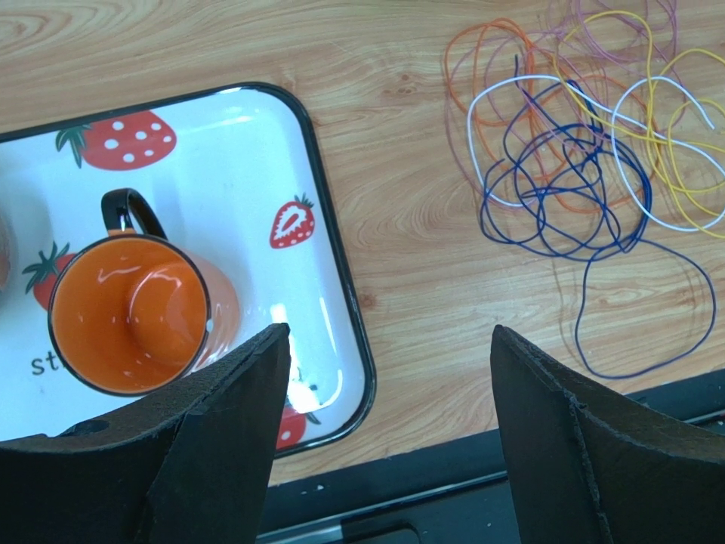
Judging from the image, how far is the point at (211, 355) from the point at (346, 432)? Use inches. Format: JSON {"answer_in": 4.3}
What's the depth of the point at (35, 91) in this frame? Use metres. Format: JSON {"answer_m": 0.374}
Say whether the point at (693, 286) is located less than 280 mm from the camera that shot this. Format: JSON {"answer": false}
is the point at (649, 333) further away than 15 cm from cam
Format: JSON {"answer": true}
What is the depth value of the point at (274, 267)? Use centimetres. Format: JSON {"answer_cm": 36.4}
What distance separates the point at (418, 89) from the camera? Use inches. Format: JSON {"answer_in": 15.1}
